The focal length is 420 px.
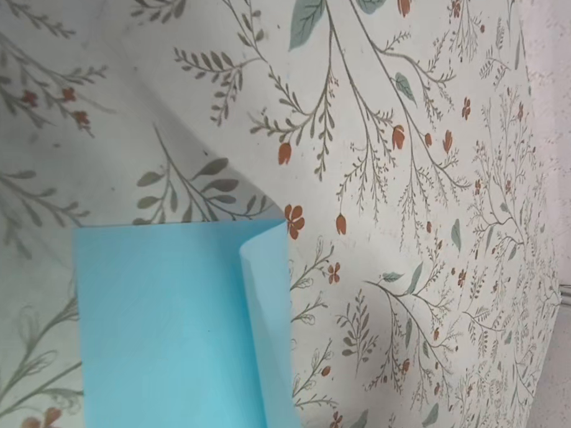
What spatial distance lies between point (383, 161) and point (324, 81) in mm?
67

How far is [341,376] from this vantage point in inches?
9.90

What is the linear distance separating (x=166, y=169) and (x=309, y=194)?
76mm

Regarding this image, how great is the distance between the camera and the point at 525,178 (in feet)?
1.58

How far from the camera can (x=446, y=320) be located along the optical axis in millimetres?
357

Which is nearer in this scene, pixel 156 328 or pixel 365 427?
pixel 156 328

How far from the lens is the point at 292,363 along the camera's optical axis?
0.700 ft

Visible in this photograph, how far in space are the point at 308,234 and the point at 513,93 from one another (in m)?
0.32

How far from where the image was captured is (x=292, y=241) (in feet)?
0.69

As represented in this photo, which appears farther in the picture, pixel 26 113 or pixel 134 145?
pixel 134 145

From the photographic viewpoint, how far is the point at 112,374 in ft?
0.49

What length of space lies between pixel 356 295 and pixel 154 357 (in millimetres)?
138

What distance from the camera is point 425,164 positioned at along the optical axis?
0.985 feet

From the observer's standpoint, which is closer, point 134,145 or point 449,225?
point 134,145

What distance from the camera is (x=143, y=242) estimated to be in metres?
0.15

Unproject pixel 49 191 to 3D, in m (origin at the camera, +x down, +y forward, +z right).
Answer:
(-0.005, 0.139, -0.069)

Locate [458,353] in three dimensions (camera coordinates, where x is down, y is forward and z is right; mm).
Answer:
(131, 385, 172)

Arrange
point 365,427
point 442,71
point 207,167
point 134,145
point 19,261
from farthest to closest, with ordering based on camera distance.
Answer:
point 442,71, point 365,427, point 207,167, point 134,145, point 19,261

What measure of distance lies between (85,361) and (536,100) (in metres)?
0.52

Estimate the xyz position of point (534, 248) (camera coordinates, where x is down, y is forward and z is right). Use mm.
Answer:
(46, 553, 357)

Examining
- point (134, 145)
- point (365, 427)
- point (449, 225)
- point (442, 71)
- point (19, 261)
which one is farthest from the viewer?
point (449, 225)

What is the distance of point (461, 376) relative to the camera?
40.4 cm
